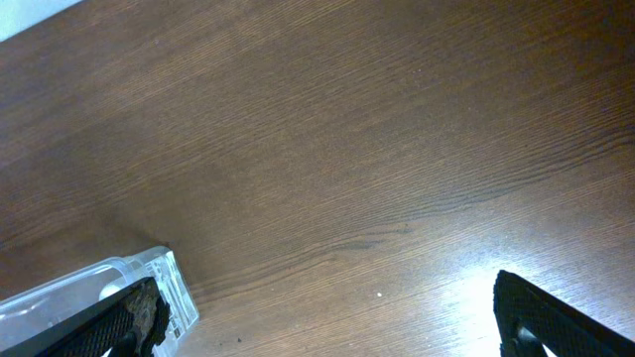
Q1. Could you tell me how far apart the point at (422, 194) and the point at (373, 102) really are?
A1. about 12.3 cm

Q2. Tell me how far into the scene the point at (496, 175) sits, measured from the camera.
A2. about 36.9 cm

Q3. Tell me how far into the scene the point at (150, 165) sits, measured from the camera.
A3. about 40.8 cm

